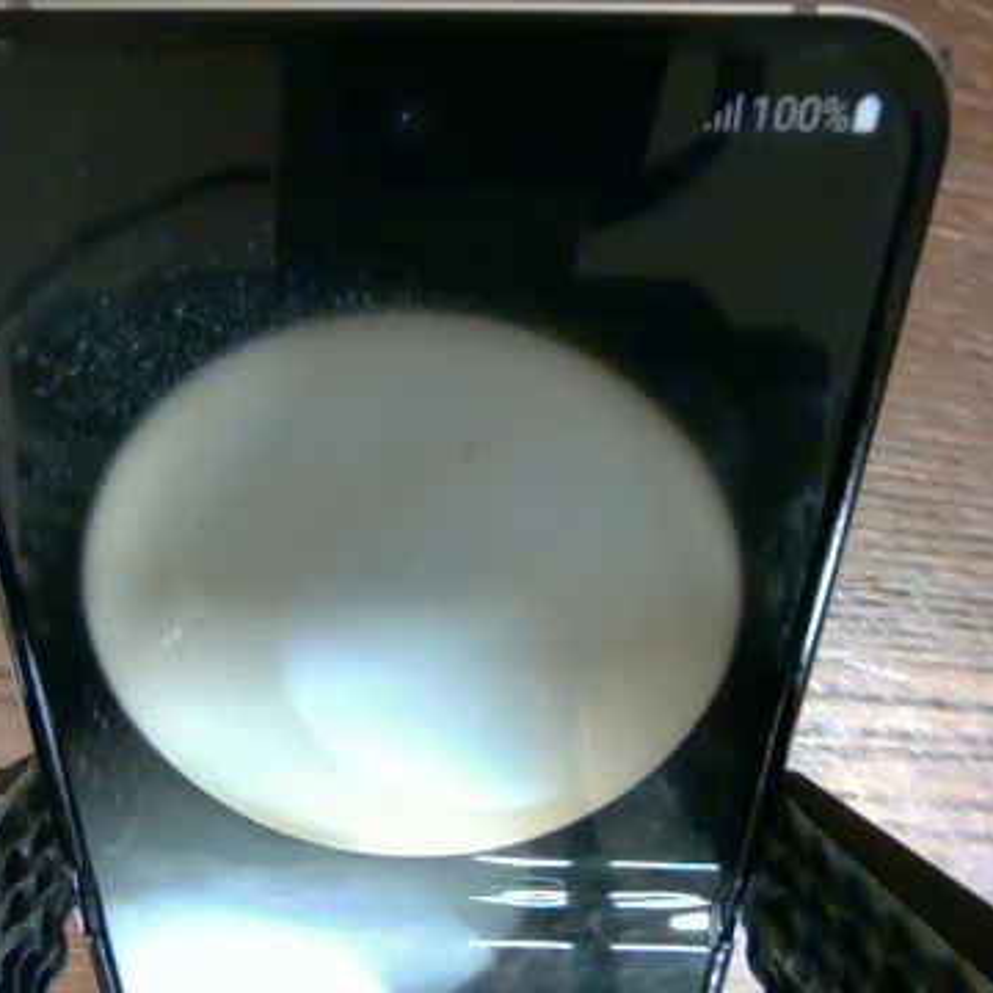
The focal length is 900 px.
the phone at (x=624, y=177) relative to gripper - 0.015 meters right / 0.065 meters up / 0.005 meters back
